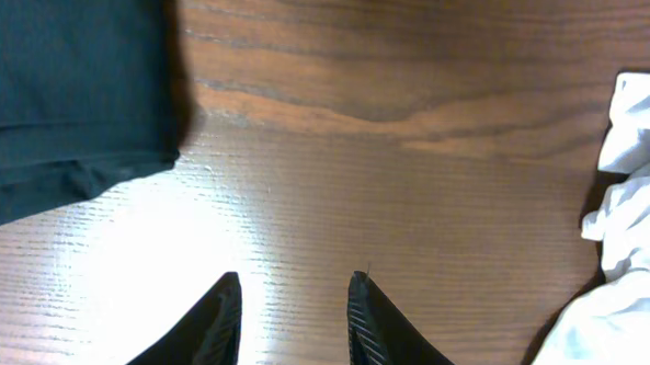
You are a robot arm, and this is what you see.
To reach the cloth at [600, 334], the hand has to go right.
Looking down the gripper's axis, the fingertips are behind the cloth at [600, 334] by 0.108 m.
